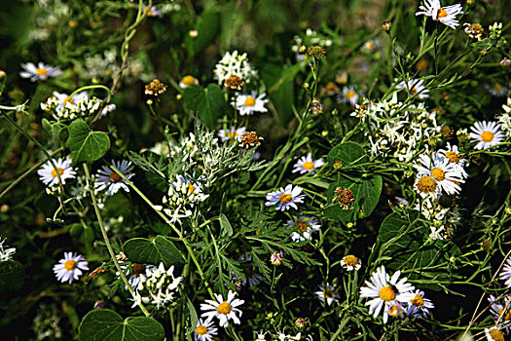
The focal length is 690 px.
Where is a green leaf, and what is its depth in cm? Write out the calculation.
Position in the image: (153, 251)
Endpoints: (123, 246), (182, 257)
Span in pixels = √((182 - 123)² + (257 - 246)²) = 60 px
True span ≈ 4.0 cm
Depth = focal length × true span / span in pixels = 690 × 4.0 / 60 = 46.0 cm
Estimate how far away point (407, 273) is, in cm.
48.5
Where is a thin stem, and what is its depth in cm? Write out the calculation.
Position in the image: (107, 242)
Endpoints: (84, 164), (146, 316)
Span in pixels = √((146 - 84)² + (316 - 164)²) = 164 px
True span ≈ 11.3 cm
Depth = focal length × true span / span in pixels = 690 × 11.3 / 164 = 47.5 cm
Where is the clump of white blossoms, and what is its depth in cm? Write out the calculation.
Position in the image: (396, 128)
Endpoints: (351, 115), (437, 134)
Span in pixels = √((437 - 351)² + (134 - 115)²) = 88 px
True span ≈ 6.4 cm
Depth = focal length × true span / span in pixels = 690 × 6.4 / 88 = 50.2 cm
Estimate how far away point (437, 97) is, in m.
0.602
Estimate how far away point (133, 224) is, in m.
0.562
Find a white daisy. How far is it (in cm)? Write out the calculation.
Position in the image: (385, 291)
Endpoints: (366, 302), (408, 283)
Span in pixels = √((408 - 366)² + (302 - 283)²) = 46 px
True span ≈ 3.0 cm
Depth = focal length × true span / span in pixels = 690 × 3.0 / 46 = 45.0 cm
